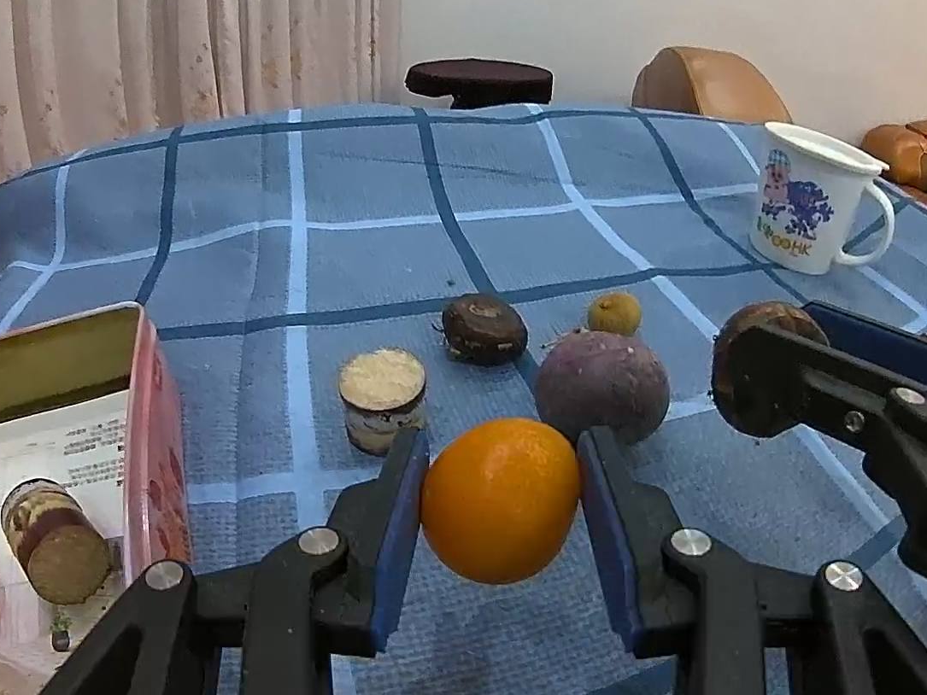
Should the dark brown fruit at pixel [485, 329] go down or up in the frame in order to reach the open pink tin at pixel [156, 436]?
down
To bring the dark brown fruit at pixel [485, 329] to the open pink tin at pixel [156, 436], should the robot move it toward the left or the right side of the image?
left
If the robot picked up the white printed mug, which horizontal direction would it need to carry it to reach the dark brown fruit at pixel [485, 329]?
left
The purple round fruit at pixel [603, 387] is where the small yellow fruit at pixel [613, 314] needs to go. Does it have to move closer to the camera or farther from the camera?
closer
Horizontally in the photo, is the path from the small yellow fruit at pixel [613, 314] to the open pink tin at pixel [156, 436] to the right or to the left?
left
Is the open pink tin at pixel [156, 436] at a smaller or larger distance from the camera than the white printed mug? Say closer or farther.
closer
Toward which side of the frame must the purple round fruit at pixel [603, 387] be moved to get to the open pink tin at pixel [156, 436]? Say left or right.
left
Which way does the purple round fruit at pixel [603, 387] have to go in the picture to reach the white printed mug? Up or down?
up
